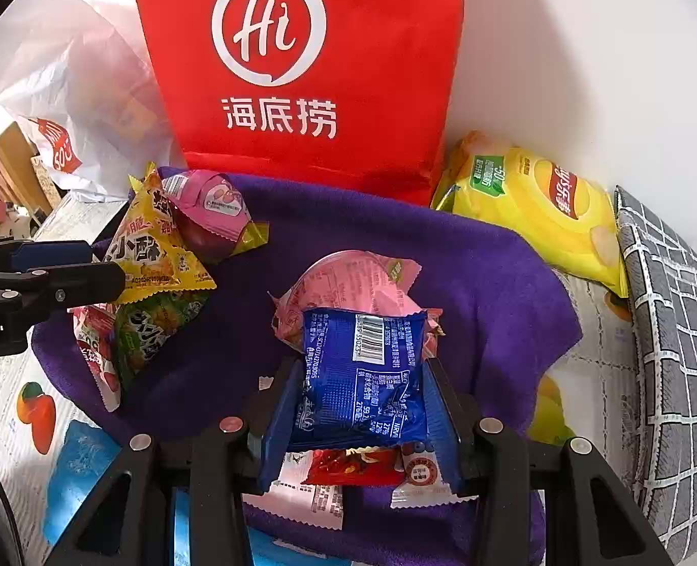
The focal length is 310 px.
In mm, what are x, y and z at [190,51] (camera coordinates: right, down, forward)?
(-115, -164, 157)

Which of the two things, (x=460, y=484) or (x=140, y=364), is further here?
(x=140, y=364)

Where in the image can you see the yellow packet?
(157, 250)

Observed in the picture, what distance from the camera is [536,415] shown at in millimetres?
152

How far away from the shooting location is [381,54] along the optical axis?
5.27 inches

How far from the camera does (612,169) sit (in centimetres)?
22.1

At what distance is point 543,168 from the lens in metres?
0.218

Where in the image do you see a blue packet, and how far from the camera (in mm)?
(363, 377), 107 mm

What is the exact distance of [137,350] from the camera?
0.159 meters

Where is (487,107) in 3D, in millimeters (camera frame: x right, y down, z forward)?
(124, -160, 232)

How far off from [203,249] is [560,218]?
0.852 feet

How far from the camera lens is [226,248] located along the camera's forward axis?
19.1 cm

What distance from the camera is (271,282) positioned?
0.211 metres

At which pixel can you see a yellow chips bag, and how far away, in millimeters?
[533, 205], 203 millimeters

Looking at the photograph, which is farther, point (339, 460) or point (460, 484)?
point (339, 460)

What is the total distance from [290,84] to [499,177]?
16.3 cm

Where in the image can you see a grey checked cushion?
[686,347]

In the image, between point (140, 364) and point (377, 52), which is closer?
point (377, 52)

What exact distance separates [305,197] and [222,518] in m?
0.209

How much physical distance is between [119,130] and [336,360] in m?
0.295

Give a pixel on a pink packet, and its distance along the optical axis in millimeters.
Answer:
(350, 281), 149 millimeters

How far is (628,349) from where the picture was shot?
0.171 meters
